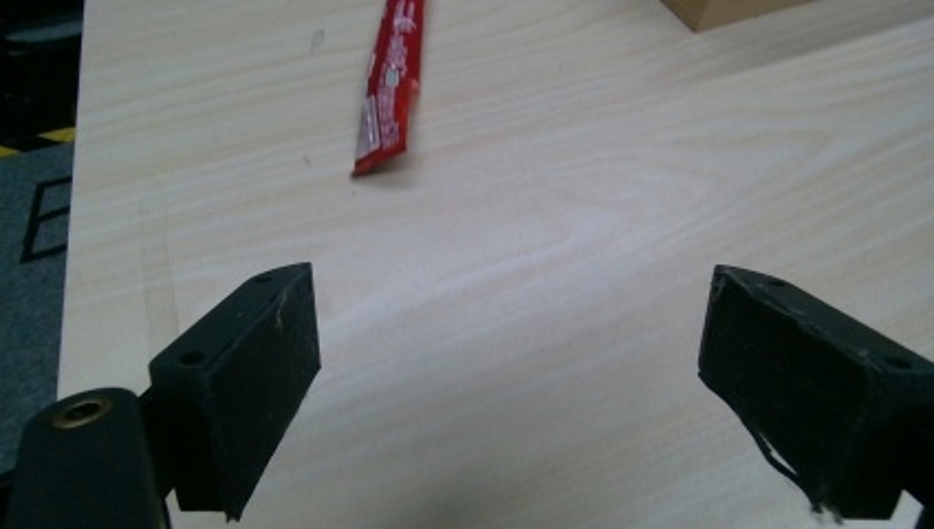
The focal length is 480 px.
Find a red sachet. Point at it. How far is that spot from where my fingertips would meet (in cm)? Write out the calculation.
Where the fingertips would meet: pixel (510, 292), depth ≈ 11.2 cm
Red sachet: pixel (391, 93), depth ≈ 19.7 cm
Ahead = object depth - fingertip depth = 19.7 - 11.2 = 8.5 cm
Right of the fingertips ≈ -4.1 cm
Down from the fingertips ≈ -7.7 cm
Straight-line distance = √(ahead² + right² + down²) = √(8.5² + (-4.1)² + (-7.7)²) = 12.2 cm
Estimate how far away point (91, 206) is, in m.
0.181
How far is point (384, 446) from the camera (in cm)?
13.5
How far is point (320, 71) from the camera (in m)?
0.222
